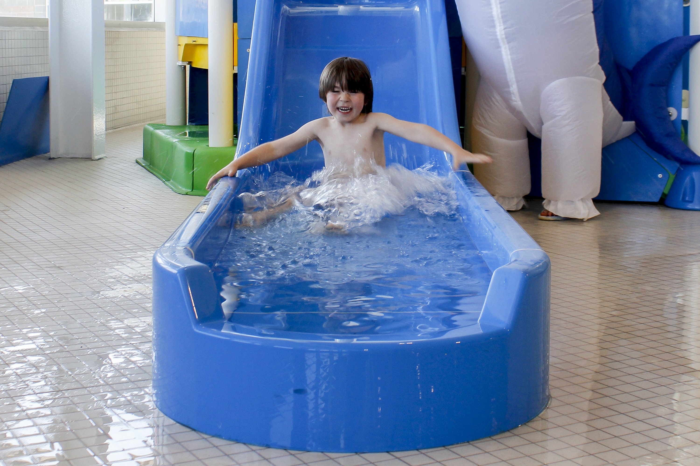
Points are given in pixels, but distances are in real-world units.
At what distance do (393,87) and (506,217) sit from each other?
146 centimetres

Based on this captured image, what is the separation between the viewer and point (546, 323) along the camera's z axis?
1403mm

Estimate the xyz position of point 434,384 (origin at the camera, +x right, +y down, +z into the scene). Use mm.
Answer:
(146, 263, 1227)

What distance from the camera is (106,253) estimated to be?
2518mm

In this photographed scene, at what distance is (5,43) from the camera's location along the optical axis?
14.8ft

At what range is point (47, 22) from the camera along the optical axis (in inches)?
202

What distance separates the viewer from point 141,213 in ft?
10.4

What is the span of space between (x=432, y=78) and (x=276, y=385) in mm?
2080

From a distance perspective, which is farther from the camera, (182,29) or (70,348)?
(182,29)

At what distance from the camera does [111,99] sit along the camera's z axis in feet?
20.2

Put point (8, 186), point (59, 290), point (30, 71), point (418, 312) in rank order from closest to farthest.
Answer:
point (418, 312), point (59, 290), point (8, 186), point (30, 71)

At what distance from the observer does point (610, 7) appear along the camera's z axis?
3.55 m

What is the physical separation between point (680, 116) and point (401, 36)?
1.48 m

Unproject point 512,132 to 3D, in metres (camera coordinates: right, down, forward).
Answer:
(0.75, -0.47, 3.29)

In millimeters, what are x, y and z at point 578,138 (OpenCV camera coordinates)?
(989, -409, 3074)

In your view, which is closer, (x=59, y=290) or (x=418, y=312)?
(x=418, y=312)

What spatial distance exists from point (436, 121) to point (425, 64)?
14.8 inches

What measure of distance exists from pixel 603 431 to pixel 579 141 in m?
1.98

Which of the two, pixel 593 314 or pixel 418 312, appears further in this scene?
pixel 593 314

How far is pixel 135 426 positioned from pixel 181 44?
350 cm

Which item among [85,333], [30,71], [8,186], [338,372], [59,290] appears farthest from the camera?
[30,71]

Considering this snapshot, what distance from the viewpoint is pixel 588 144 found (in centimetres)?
310

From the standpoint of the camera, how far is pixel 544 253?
1436 mm
